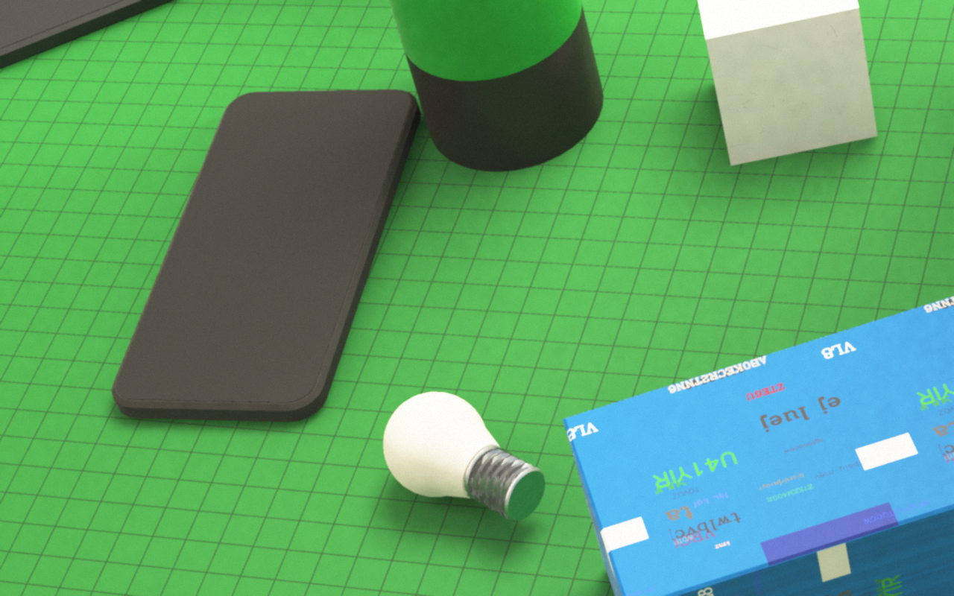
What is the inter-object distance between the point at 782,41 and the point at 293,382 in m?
0.183

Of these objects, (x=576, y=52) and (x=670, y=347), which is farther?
(x=576, y=52)

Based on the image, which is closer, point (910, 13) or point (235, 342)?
point (235, 342)

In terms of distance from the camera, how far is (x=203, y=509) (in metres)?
0.775

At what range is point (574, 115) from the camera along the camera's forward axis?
33.29 inches

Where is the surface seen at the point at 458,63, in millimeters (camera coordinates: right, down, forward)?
(-6, -74, 820)

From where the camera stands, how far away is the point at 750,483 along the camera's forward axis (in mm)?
651

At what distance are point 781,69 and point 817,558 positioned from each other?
21.6 centimetres

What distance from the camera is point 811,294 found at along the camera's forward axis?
0.782 m

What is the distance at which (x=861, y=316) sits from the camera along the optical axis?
772 mm

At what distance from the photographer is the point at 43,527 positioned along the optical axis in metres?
0.784

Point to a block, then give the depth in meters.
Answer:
[788,74], 0.804 meters

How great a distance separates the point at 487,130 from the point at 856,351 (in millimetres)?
201

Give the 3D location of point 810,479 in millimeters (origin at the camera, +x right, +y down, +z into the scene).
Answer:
(83, 45, 648)

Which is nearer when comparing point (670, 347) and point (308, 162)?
point (670, 347)

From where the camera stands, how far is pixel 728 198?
2.688 ft

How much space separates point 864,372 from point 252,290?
0.233 m

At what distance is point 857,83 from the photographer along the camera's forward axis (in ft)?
2.652
